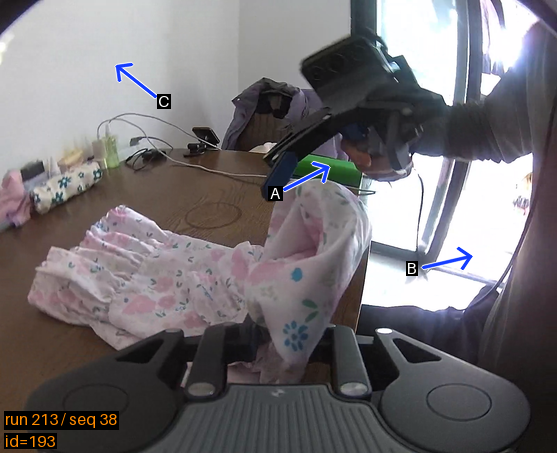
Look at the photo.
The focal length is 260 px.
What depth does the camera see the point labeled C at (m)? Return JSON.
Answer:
{"estimate_m": 0.557}
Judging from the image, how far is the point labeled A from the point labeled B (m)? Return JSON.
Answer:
{"estimate_m": 1.447}
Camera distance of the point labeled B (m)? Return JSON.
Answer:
{"estimate_m": 1.315}
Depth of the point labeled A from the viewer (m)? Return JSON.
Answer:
{"estimate_m": 0.443}
